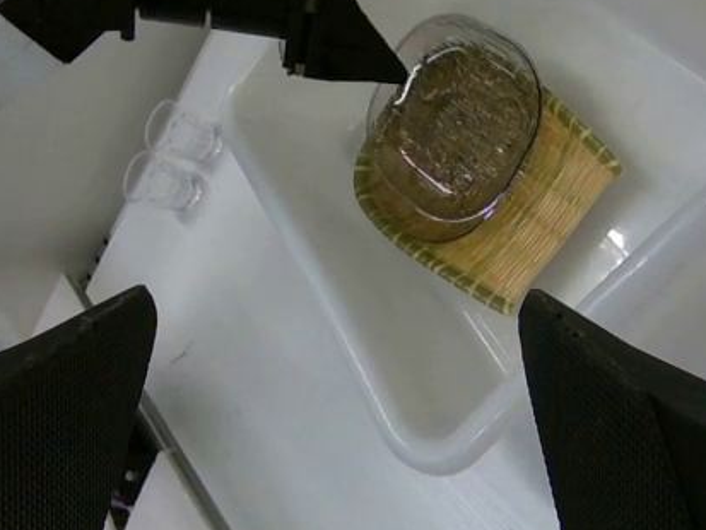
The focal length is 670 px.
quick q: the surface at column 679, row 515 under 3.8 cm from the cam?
Nope.
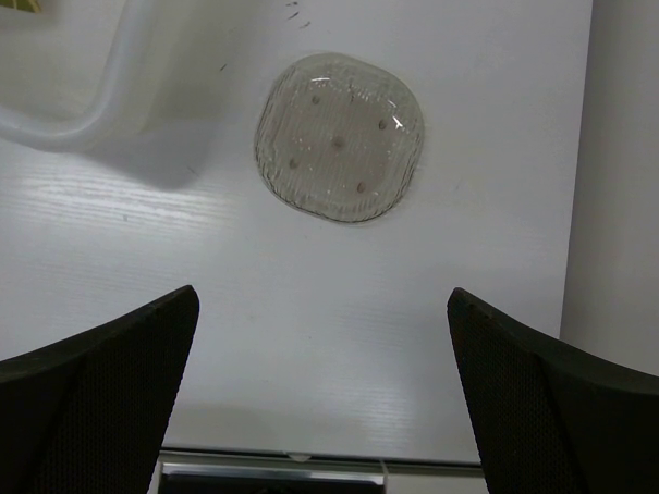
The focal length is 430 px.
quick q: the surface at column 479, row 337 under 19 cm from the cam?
Yep.
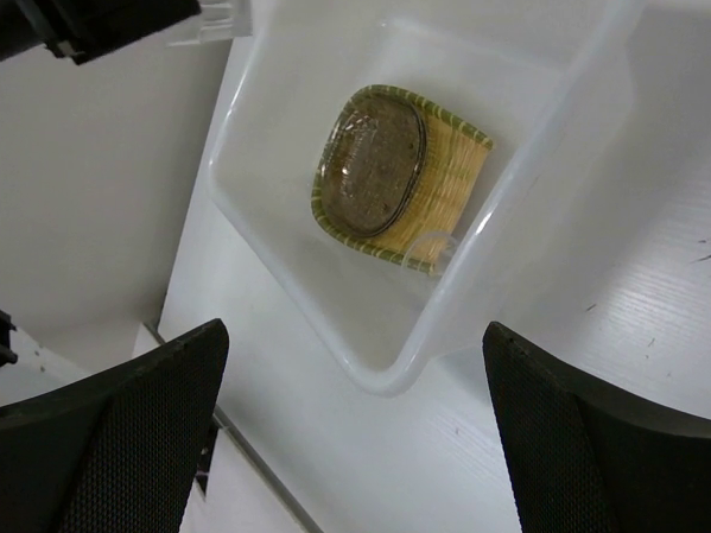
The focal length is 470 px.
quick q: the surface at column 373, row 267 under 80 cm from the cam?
Yep.
